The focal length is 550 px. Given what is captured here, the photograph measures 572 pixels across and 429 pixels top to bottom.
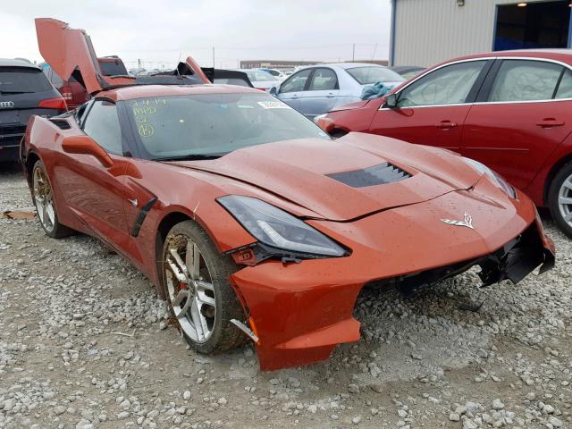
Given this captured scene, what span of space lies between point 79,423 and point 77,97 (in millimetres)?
8965

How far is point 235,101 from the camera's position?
3.86 meters

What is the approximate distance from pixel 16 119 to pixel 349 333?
6.48 m

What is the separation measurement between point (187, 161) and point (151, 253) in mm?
564

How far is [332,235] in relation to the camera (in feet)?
7.81

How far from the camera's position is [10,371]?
107 inches

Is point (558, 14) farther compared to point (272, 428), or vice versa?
point (558, 14)

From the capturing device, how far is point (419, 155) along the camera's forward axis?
3.56 m

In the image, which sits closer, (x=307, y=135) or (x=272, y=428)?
(x=272, y=428)

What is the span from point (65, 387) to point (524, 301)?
2604 mm

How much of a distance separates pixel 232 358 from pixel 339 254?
2.89 ft

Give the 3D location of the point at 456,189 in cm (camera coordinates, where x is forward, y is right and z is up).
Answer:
(300, 94, 14)

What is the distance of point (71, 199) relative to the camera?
4141mm

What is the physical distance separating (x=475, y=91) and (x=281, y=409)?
3.73 meters

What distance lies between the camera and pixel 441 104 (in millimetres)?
5254

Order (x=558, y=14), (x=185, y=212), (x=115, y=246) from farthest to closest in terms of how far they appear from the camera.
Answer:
(x=558, y=14)
(x=115, y=246)
(x=185, y=212)

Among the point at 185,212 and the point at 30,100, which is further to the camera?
the point at 30,100

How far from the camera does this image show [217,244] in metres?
2.43

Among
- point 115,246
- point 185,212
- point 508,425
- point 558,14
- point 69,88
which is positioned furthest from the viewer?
point 558,14

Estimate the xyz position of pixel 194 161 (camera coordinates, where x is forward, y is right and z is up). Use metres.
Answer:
(3.15, -0.53, 0.31)

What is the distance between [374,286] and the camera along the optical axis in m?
2.40

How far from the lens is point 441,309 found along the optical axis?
320 cm

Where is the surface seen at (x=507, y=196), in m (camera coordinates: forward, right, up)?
(3.08, 1.25, 0.10)
